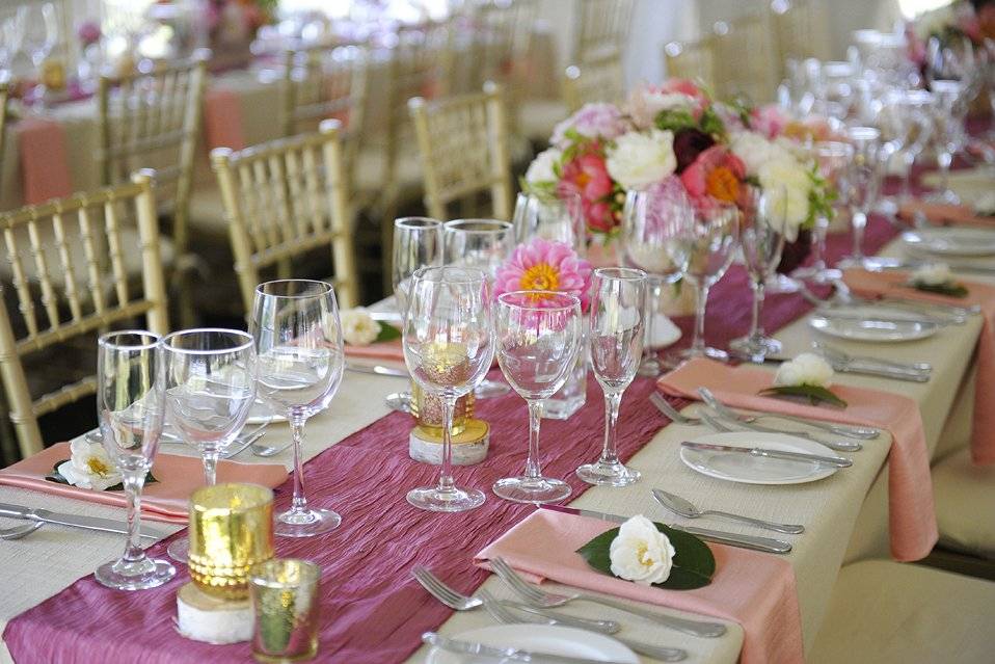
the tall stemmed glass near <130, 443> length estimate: 0.20 metres
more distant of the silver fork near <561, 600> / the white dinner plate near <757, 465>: the white dinner plate
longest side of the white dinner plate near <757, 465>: 0.14 metres
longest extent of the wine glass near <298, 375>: 0.21 metres
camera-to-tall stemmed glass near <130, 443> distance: 1.52 metres
